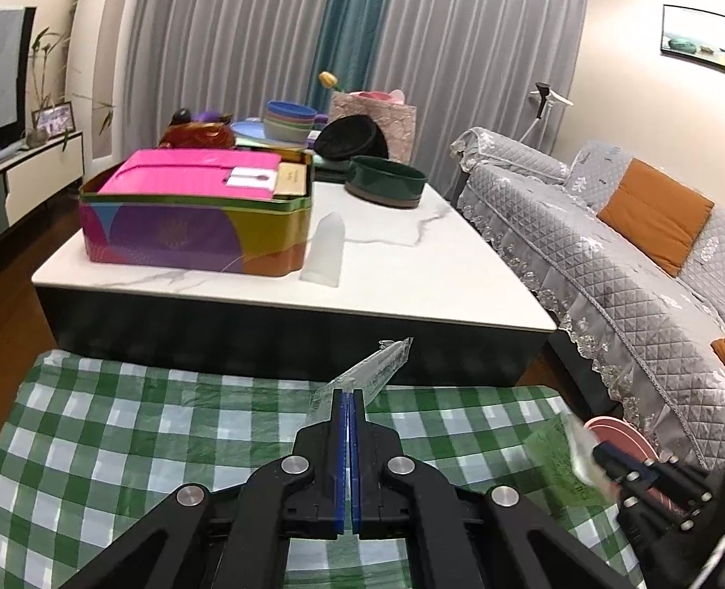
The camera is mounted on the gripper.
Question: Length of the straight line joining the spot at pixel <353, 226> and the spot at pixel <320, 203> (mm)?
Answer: about 82 millimeters

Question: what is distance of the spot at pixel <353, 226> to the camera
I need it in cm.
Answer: about 44.6 centimeters

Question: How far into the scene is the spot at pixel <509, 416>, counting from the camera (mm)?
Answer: about 353 millimeters

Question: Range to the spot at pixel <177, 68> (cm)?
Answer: about 142.2 centimeters

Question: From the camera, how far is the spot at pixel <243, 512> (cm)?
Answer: about 5.6 centimeters

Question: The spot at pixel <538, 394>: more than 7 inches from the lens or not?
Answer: yes

